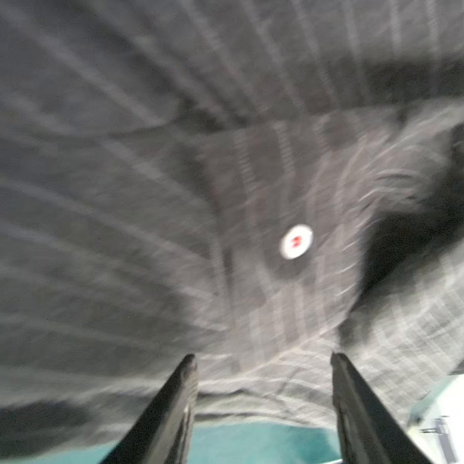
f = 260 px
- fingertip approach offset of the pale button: 27 millimetres
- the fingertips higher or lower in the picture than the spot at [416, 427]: Higher
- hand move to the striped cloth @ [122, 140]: Left by 34 millimetres; up by 77 millimetres; forward by 4 millimetres
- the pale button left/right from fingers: Right by 14 millimetres
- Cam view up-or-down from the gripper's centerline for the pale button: Up
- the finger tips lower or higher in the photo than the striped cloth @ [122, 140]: Lower
